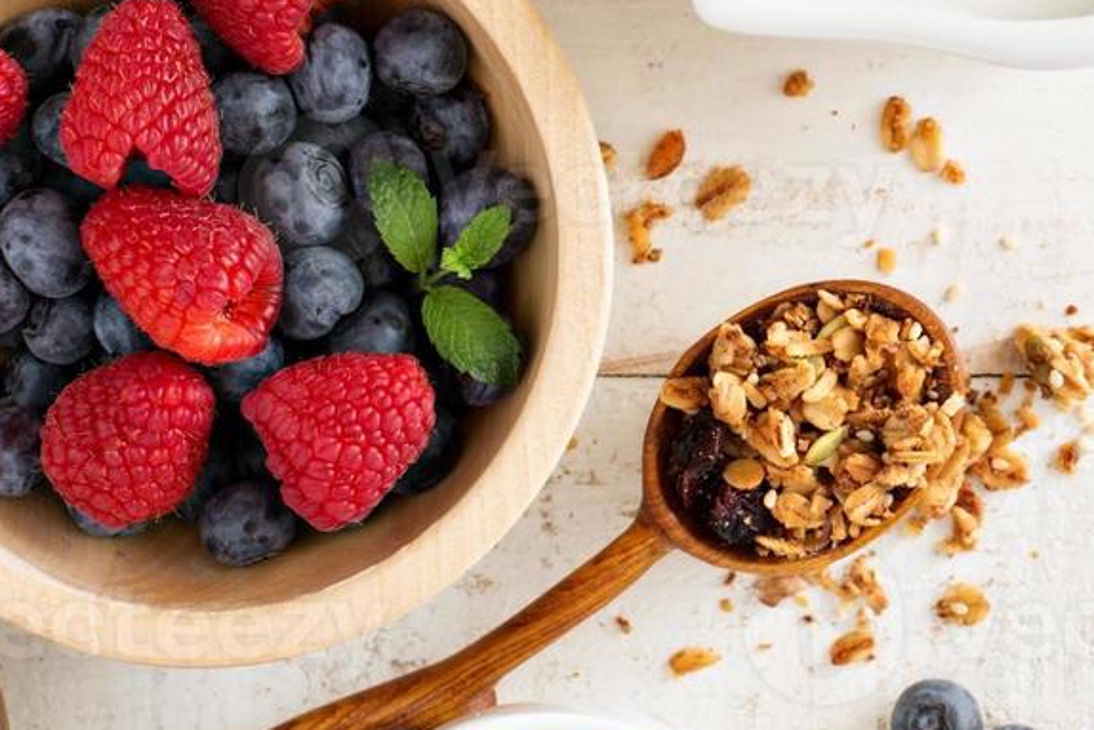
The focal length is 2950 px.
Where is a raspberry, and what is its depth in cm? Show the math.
Pixel: (187, 271)
Edges: (90, 206), (273, 328)
Apparent size = √((273 − 90)² + (328 − 206)²) = 220 px
Actual size ≈ 2.9 cm
Depth = focal length × actual size ÷ apparent size = 2950 × 2.9 ÷ 220 = 38.9 cm
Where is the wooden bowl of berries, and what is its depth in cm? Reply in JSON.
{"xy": [197, 250], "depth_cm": 38.8}
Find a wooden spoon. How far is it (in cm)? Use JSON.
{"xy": [364, 711], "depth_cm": 45.0}
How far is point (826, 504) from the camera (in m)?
0.438
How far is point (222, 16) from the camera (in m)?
0.404
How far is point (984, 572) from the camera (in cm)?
46.9
